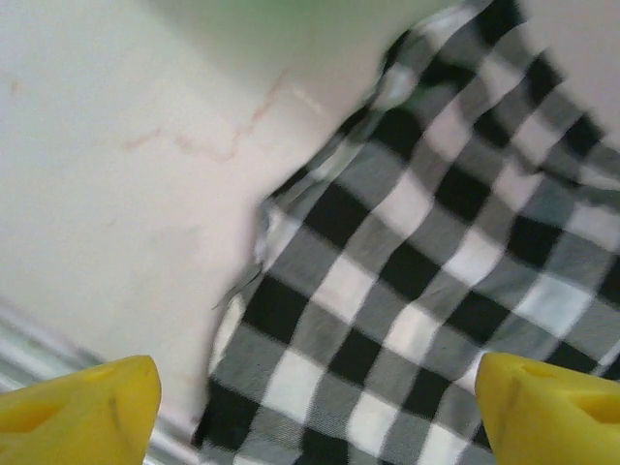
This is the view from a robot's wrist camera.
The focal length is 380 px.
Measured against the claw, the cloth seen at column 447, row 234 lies right.
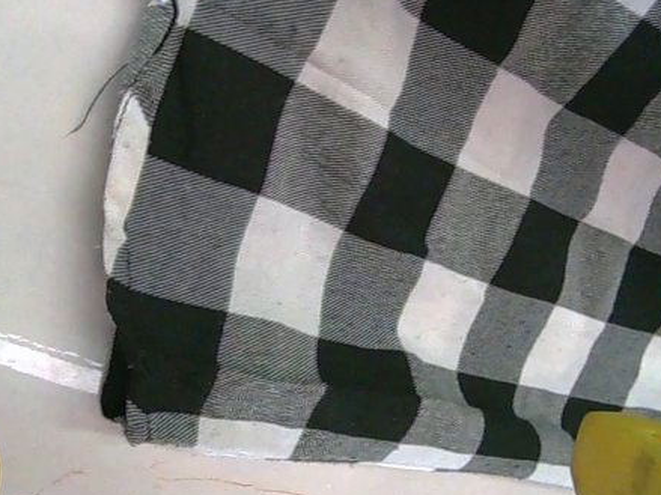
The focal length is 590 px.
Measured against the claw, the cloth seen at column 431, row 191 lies right.
